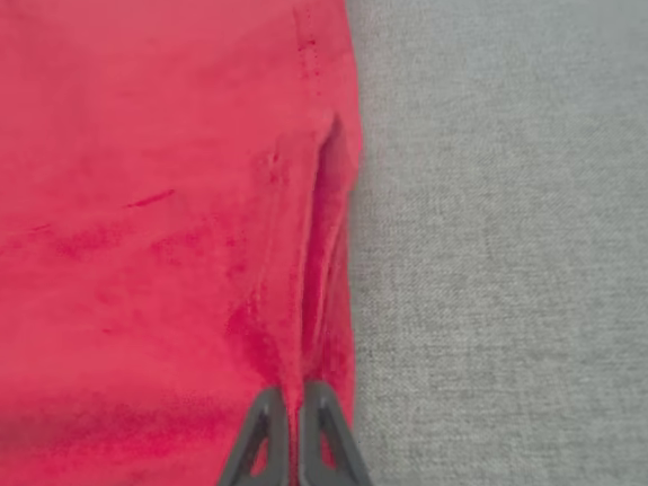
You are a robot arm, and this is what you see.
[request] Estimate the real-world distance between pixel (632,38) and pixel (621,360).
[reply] 11.4 centimeters
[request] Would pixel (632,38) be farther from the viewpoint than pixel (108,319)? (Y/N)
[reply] Y
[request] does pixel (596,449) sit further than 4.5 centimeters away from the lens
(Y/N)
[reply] Y
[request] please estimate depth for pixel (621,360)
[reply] 11.9 centimeters
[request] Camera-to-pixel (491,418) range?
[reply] 11.4 centimeters
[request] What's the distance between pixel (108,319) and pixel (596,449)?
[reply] 11.4 centimeters
